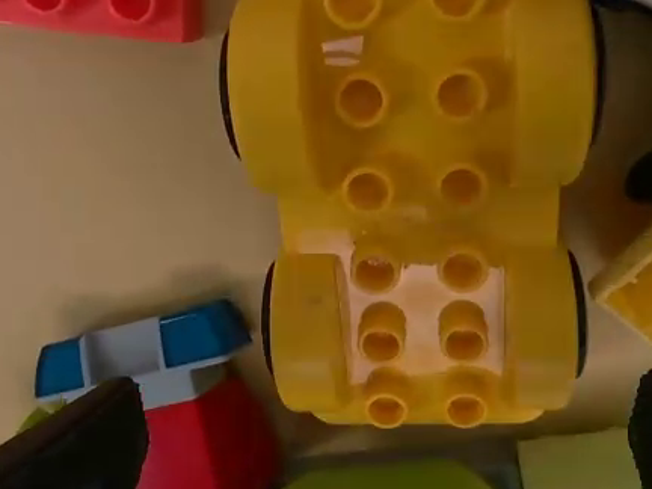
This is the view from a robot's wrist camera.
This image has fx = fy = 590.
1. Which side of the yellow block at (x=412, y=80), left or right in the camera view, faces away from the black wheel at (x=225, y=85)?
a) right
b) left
a)
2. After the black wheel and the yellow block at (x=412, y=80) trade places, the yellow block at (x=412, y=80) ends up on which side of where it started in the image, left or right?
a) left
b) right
a)
